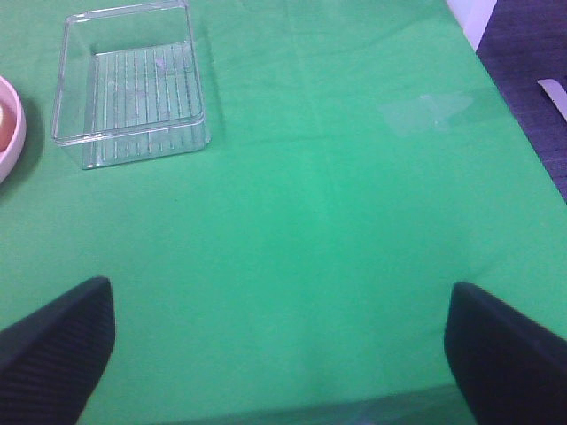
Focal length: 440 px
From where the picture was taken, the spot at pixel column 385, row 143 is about 43cm away.
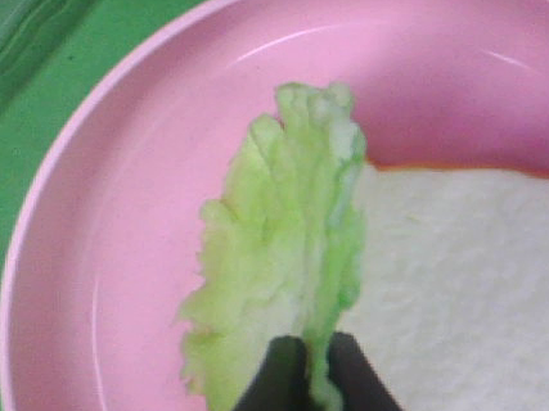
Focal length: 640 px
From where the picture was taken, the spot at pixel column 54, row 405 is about 18cm away.
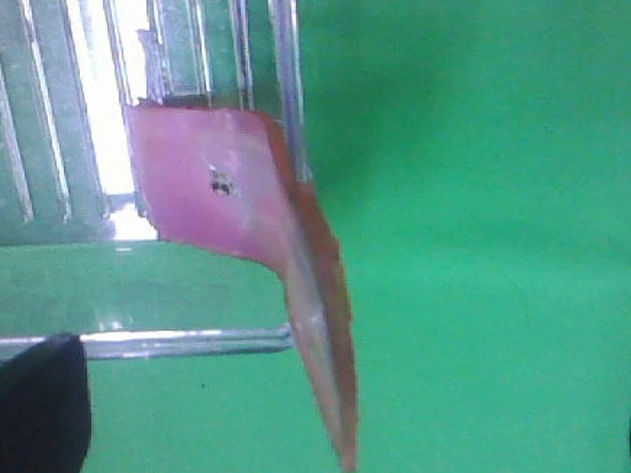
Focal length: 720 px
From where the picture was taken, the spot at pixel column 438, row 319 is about 23cm away.
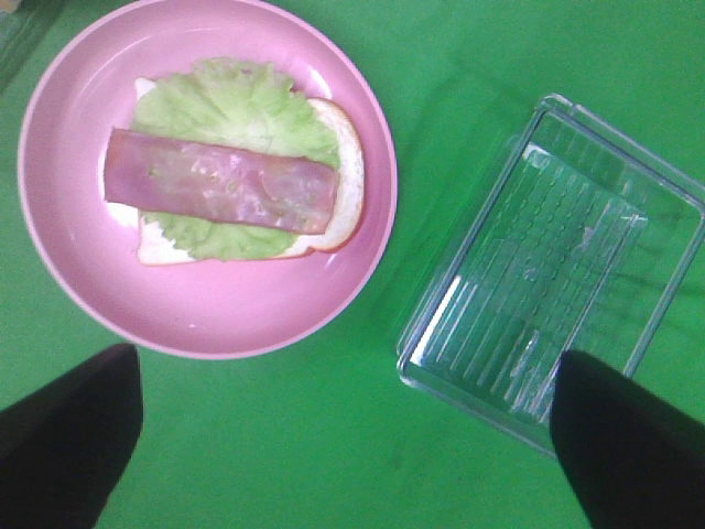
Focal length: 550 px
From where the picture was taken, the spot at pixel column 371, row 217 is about 34cm away.
